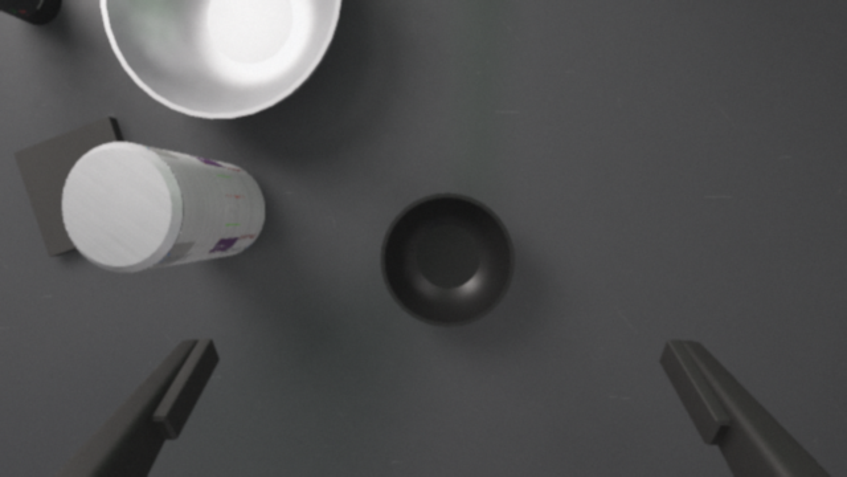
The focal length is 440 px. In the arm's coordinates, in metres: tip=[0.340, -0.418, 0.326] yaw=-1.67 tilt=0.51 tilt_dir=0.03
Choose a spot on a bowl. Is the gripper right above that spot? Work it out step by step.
Bowl: at (447, 260)
Going straight down, the gripper lands at: (459, 247)
Error right in the image: about -0.009 m
Error up in the image: about -0.009 m
Image right, in the arm's axes = (cos(yaw), sin(yaw)) = (cos(-1.67), sin(-1.67)) = (-0.099, -0.995)
Image up, in the arm's axes = (-sin(yaw), cos(yaw)) = (0.995, -0.099)
Move = error right * image right + error up * image up = -0.009 * (-0.099, -0.995) + (-0.009) * (0.995, -0.099) = (-0.008, 0.010) m
Target = tip + move = (0.340, -0.418) + (-0.008, 0.010) = (0.332, -0.408) m
Distance to move = sqrt((-0.008)^2 + 0.010^2) = 0.013 m
Lined up (within 0.02 m)? 0.013 < 0.02, so yes
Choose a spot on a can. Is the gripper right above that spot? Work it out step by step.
Can: at (158, 208)
Going straight down, the gripper lands at: (459, 247)
Error right in the image: about -0.165 m
Error up in the image: about 0.030 m
Image right, in the arm's axes = (cos(yaw), sin(yaw)) = (cos(-1.67), sin(-1.67)) = (-0.099, -0.995)
Image up, in the arm's axes = (-sin(yaw), cos(yaw)) = (0.995, -0.099)
Move = error right * image right + error up * image up = -0.165 * (-0.099, -0.995) + 0.030 * (0.995, -0.099) = (0.046, 0.161) m
Target = tip + move = (0.340, -0.418) + (0.046, 0.161) = (0.386, -0.257) m
Distance to move = sqrt(0.046^2 + 0.161^2) = 0.167 m
Lined up (within 0.02 m)? 0.167 >= 0.02, so no
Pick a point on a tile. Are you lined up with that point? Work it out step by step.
Tile: at (52, 172)
Going straight down, the gripper lands at: (459, 247)
Error right in the image: about -0.331 m
Error up in the image: about 0.062 m
Image right, in the arm's axes = (cos(yaw), sin(yaw)) = (cos(-1.67), sin(-1.67)) = (-0.099, -0.995)
Image up, in the arm's axes = (-sin(yaw), cos(yaw)) = (0.995, -0.099)
Move = error right * image right + error up * image up = -0.331 * (-0.099, -0.995) + 0.062 * (0.995, -0.099) = (0.094, 0.323) m
Target = tip + move = (0.340, -0.418) + (0.094, 0.323) = (0.434, -0.095) m
Distance to move = sqrt(0.094^2 + 0.323^2) = 0.336 m
Lined up (within 0.02 m)? 0.336 >= 0.02, so no
